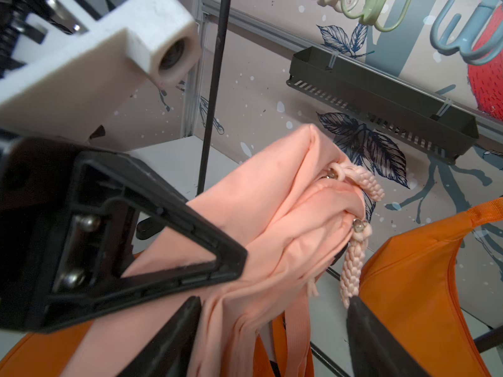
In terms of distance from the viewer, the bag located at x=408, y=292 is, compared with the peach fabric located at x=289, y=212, farther.
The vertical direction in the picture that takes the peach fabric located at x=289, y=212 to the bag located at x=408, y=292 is down.
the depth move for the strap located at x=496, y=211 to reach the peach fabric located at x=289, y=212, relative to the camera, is closer
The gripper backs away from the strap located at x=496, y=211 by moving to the left.
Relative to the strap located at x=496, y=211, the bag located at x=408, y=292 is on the left in the image.
